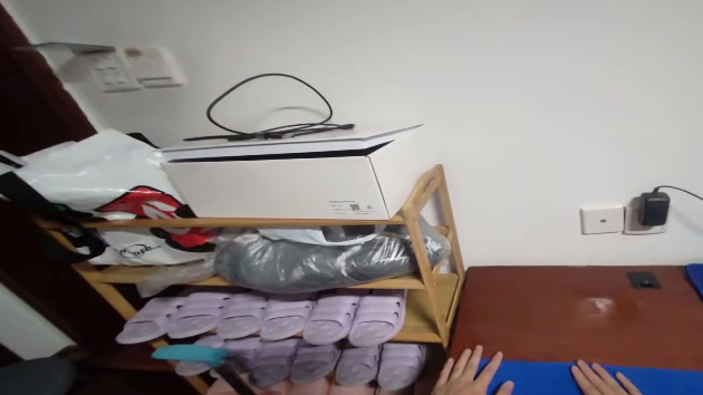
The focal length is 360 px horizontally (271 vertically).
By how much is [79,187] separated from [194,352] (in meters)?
0.382

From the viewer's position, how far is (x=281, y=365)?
2.962ft

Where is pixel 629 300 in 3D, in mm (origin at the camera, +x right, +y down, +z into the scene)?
(543, 278, 589)

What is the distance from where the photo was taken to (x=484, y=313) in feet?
2.202

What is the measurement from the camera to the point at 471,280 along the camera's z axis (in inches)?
30.92

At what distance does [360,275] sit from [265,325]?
1.146 ft

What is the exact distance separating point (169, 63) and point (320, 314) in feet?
2.266

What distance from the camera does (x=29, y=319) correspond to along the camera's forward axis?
1.782 m

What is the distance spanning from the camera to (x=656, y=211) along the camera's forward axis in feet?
1.767

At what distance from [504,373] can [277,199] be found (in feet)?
1.636

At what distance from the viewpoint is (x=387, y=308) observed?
0.732 metres

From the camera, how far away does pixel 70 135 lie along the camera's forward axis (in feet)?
3.330

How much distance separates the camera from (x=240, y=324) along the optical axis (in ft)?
2.861

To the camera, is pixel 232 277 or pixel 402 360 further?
pixel 402 360

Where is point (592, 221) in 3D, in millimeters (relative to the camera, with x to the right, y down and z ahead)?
(490, 69, 633)

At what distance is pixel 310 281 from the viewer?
627mm

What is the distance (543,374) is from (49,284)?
1.832 metres

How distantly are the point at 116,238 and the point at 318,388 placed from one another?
0.662m

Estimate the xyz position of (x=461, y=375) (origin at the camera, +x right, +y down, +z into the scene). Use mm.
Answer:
(170, 372, 541)
